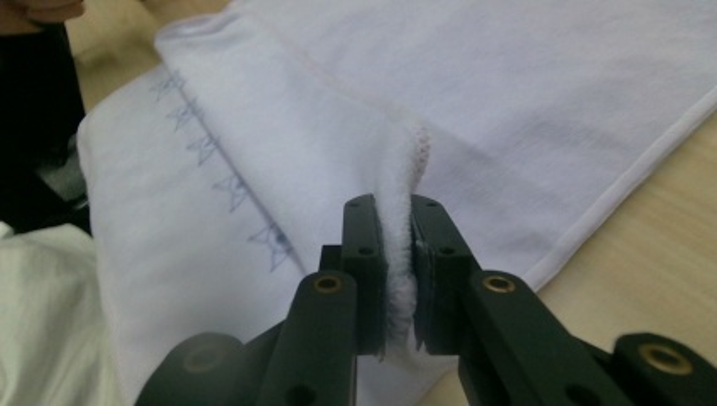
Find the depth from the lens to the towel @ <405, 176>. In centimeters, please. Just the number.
11.1
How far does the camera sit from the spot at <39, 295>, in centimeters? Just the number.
25.4
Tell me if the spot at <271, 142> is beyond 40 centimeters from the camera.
No
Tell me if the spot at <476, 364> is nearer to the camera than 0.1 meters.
Yes
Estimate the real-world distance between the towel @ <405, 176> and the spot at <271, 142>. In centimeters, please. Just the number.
12.4
